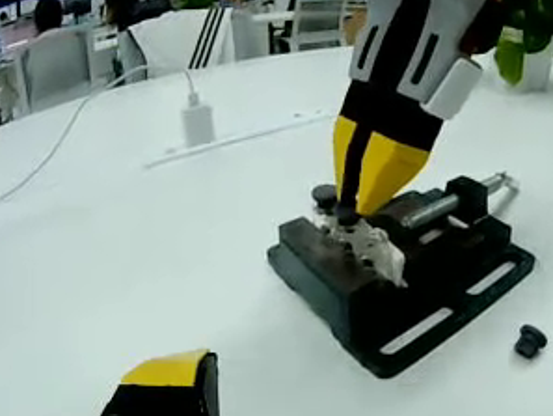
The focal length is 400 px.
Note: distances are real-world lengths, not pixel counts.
Question: Now find how far the point at [94, 125] is from the point at [73, 310]. Reply in plain English.
Answer: ~53.2 centimeters

Question: Am I right that the point at [522, 62] is closer to the camera than the point at [283, 245], or not? Return a boolean.
Answer: false

Question: What's the distance from my viewpoint to the point at [73, 310]? Reply in plain English.
Answer: 27.2 centimeters.

Question: Checking: how far is the point at [470, 368] from my camera right now? Reply in plain English.
Answer: 18.5 centimeters.

Question: In this picture, how far from the camera is the point at [94, 125]? Reply in plain English.
Answer: 70.8 centimeters, roughly.

Question: Which lies at a shorter distance from the camera: the point at [539, 45] or the point at [103, 364]? Reply in plain English.
Answer: Pretty sure it's the point at [103, 364].

